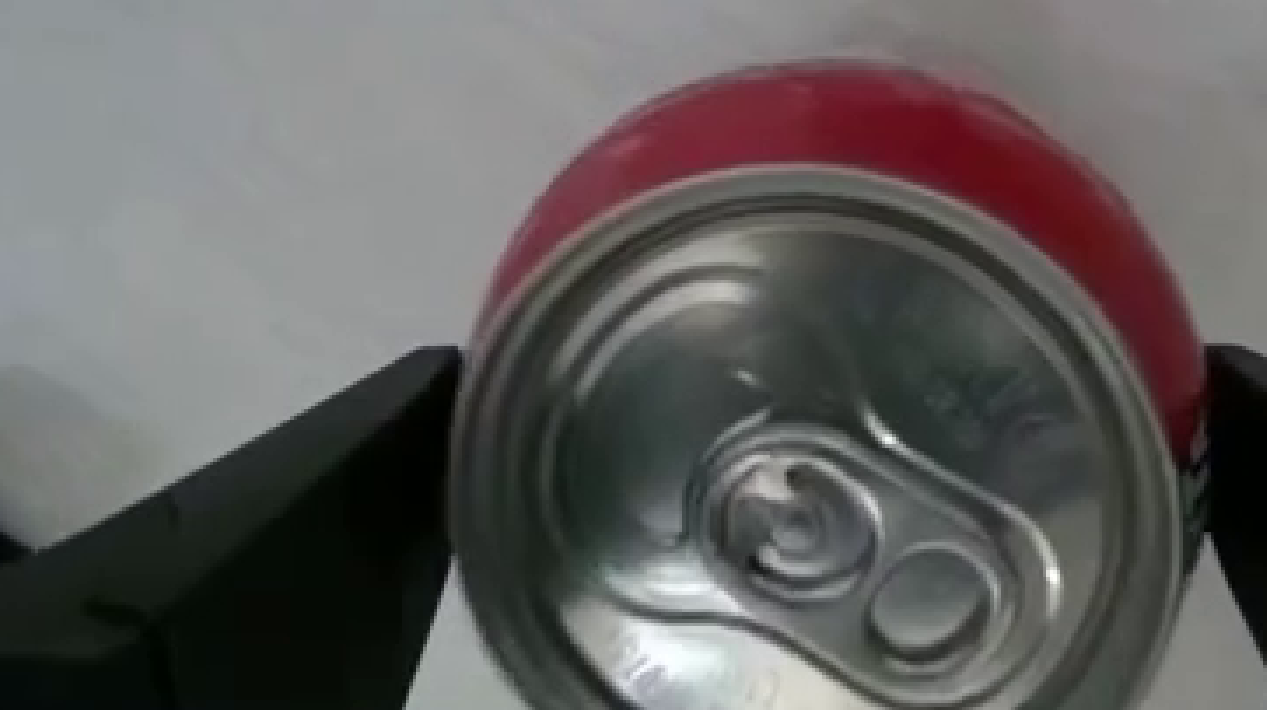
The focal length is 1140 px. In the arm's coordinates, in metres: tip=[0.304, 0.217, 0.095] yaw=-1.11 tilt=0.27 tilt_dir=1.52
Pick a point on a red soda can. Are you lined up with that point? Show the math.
Red soda can: pixel (824, 508)
Going straight down, the gripper lands at: (836, 400)
Offset right in the picture ≈ 0.002 m
Offset up in the picture ≈ 0.000 m
Picture right, in the arm's axes = (cos(yaw), sin(yaw)) = (cos(-1.11), sin(-1.11)) = (0.445, -0.896)
Picture up, in the arm's axes = (-sin(yaw), cos(yaw)) = (0.896, 0.445)
Move = offset right · picture right + offset up · picture up = 0.002 · (0.445, -0.896) + 0.000 · (0.896, 0.445) = (0.001, -0.002) m
Target = tip + move = (0.304, 0.217) + (0.001, -0.002) = (0.305, 0.215) m
Length of the move = √(0.001² + (-0.002)²) = 0.002 m
Lined up (within 0.02 m)? 0.002 < 0.02, so yes
